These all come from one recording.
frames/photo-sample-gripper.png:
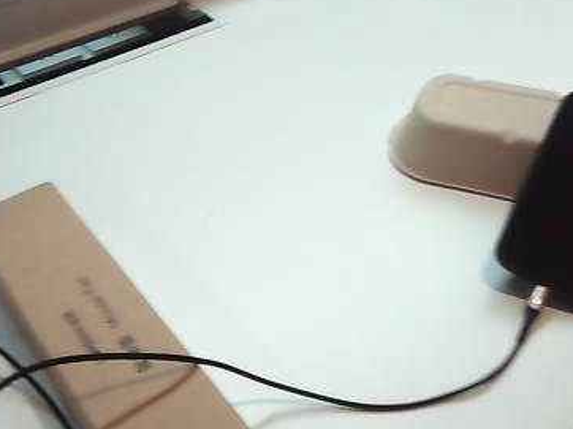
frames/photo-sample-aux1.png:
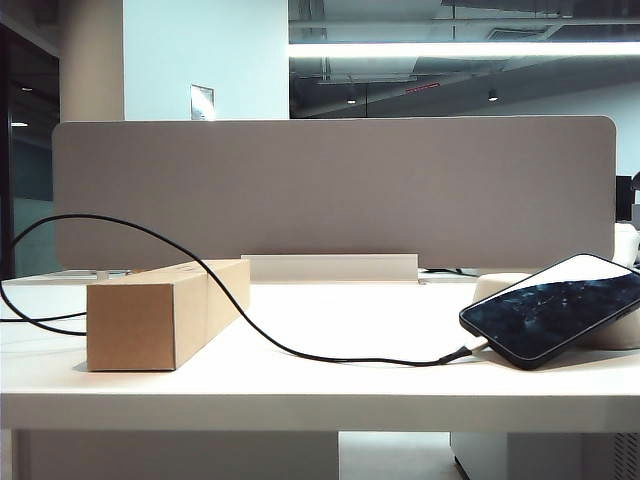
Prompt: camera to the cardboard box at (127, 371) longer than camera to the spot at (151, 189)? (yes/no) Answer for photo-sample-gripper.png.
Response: No

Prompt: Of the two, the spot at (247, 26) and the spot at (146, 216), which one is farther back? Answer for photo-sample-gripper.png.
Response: The spot at (247, 26)

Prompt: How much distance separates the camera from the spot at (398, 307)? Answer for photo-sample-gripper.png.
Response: 20.2 inches

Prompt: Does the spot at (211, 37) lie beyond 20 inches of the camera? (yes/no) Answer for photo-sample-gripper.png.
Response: Yes

